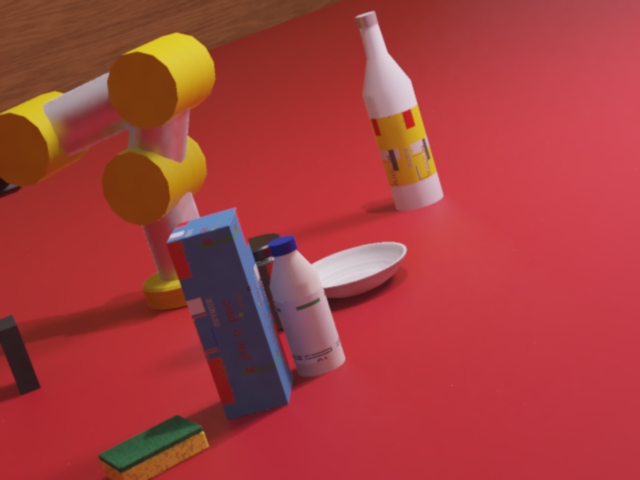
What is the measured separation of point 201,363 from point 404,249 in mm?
304

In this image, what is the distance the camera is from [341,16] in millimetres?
5206

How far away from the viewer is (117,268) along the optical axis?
7.141 feet

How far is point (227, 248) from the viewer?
4.292ft

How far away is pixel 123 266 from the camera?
85.72 inches

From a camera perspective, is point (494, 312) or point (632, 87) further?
point (632, 87)

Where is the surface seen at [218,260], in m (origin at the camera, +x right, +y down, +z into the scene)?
(-0.104, 0.021, 1.312)

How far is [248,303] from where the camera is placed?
132.3 centimetres

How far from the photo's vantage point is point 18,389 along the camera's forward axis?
165.7cm

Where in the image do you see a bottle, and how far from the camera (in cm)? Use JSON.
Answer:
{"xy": [397, 124], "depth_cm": 192.4}

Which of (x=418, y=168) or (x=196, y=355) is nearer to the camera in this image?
(x=196, y=355)

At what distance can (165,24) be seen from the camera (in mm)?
5436

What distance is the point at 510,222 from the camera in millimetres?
1742

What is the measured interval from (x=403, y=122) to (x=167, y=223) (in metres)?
0.389

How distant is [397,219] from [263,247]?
0.416 m

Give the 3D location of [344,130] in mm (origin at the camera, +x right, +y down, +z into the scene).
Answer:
(53, -236, 2767)

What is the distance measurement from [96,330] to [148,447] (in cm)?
58.9

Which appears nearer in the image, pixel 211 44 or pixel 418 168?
pixel 418 168
